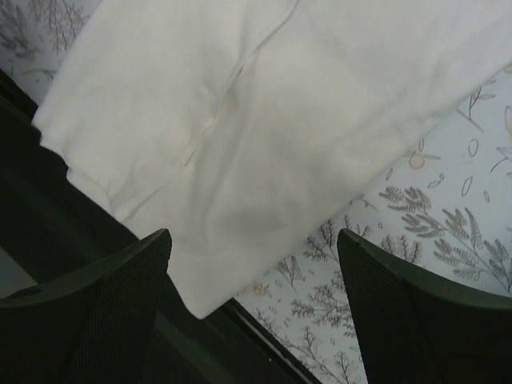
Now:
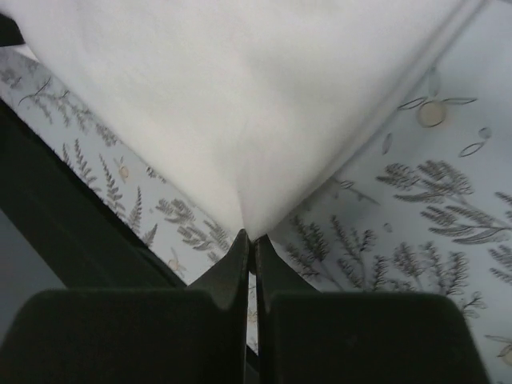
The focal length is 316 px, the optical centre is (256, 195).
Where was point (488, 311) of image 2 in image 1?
hidden
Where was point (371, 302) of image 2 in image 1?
on the gripper
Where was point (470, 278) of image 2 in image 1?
[422, 257]
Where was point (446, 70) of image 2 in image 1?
[428, 139]
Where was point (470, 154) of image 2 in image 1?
[433, 186]
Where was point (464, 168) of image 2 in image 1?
[428, 194]
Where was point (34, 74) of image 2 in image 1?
[61, 52]
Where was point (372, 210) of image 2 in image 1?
[372, 213]
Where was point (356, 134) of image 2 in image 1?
[375, 165]
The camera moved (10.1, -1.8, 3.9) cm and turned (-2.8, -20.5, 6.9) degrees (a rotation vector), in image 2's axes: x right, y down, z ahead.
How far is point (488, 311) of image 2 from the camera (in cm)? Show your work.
Same point in image 1: hidden, so can't triangulate
Depth ≈ 12.3 cm
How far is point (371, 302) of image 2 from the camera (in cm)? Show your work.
Same point in image 1: it moves with the camera, so can't triangulate
Depth ≈ 3.3 cm
